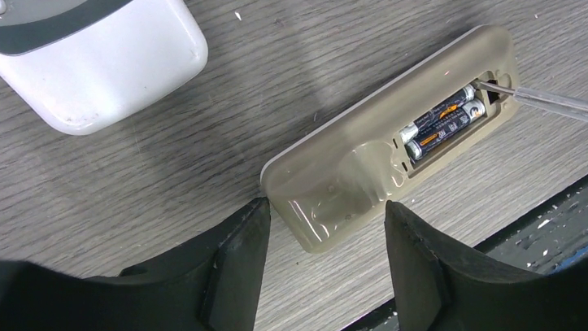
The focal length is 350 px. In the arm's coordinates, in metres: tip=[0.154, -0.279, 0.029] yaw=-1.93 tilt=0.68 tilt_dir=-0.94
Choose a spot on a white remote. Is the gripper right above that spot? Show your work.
White remote: at (93, 42)
Where the gripper would land: (325, 208)
Offset right in the picture ~ -0.073 m
Offset up in the picture ~ 0.067 m
Picture right, in the arm's axes = (cos(yaw), sin(yaw)) = (cos(-1.93), sin(-1.93)) = (-0.352, -0.936)
Picture up, in the arm's axes = (-sin(yaw), cos(yaw)) = (0.936, -0.352)
Move = offset right * picture right + offset up * picture up = -0.073 * (-0.352, -0.936) + 0.067 * (0.936, -0.352) = (0.088, 0.045) m
Goal = tip + move = (0.154, -0.279) + (0.088, 0.045) = (0.242, -0.234) m
Distance to move = sqrt(0.088**2 + 0.045**2) = 0.099 m
Lined up (within 0.02 m)? 0.099 >= 0.02, so no
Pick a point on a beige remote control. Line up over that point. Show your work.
Beige remote control: at (353, 172)
Where the gripper would land: (325, 208)
Offset right in the picture ~ 0.010 m
Offset up in the picture ~ 0.017 m
Picture right, in the arm's axes = (cos(yaw), sin(yaw)) = (cos(-1.93), sin(-1.93)) = (-0.352, -0.936)
Picture up, in the arm's axes = (-sin(yaw), cos(yaw)) = (0.936, -0.352)
Move = offset right * picture right + offset up * picture up = 0.010 * (-0.352, -0.936) + 0.017 * (0.936, -0.352) = (0.012, -0.015) m
Goal = tip + move = (0.154, -0.279) + (0.012, -0.015) = (0.166, -0.294) m
Distance to move = sqrt(0.012**2 + (-0.015)**2) = 0.019 m
Lined up before the move (within 0.02 m)? 0.019 < 0.02, so yes
